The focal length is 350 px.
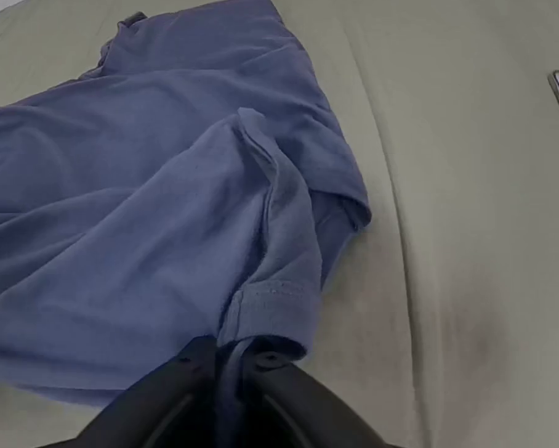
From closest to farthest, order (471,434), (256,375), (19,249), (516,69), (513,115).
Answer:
(256,375) → (471,434) → (19,249) → (513,115) → (516,69)

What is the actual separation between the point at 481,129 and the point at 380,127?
7.4 cm

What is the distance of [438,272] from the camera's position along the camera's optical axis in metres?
0.17

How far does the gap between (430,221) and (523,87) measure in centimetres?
15.9

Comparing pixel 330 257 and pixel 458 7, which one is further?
pixel 458 7

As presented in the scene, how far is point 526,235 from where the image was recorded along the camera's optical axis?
172 millimetres

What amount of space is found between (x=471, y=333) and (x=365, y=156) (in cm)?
12.1

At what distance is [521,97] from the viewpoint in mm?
220

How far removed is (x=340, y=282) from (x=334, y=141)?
7.6 cm

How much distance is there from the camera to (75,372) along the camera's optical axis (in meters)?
0.15

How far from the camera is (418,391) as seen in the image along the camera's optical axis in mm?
144

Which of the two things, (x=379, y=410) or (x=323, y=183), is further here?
(x=323, y=183)

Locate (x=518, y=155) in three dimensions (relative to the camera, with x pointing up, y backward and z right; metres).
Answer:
(0.041, -0.198, 0.161)

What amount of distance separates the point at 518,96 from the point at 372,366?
0.739 feet

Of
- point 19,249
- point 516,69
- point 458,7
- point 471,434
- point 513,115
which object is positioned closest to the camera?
point 471,434

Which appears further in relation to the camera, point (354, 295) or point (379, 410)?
point (354, 295)

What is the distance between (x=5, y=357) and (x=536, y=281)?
29.7 cm

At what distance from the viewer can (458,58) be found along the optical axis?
0.25m

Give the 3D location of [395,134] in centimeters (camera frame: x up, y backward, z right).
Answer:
(5.7, -21.8, 7.7)

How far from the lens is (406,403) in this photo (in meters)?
0.14

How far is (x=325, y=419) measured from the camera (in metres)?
0.07

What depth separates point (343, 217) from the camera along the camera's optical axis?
0.592ft

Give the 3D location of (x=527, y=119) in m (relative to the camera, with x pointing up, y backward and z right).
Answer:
(0.070, -0.210, 0.185)
